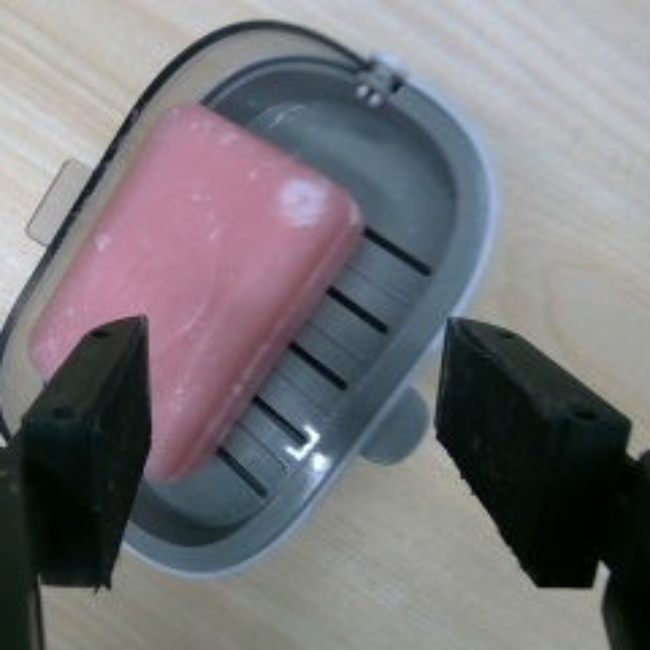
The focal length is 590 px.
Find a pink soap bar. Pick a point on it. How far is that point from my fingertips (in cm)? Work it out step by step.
Where the fingertips would meet: pixel (291, 370), depth ~ 11.2 cm
Pink soap bar: pixel (220, 242), depth ~ 15.2 cm
Ahead = object depth - fingertip depth = 15.2 - 11.2 = 4.0 cm
Right of the fingertips ~ -1.5 cm
Down from the fingertips ~ -3.0 cm
Straight-line distance = sqrt(ahead**2 + right**2 + down**2) = sqrt(4.0**2 + (-1.5)**2 + (-3.0)**2) = 5.2 cm
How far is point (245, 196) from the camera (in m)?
0.150
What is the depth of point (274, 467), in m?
0.156
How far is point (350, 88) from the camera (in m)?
0.163
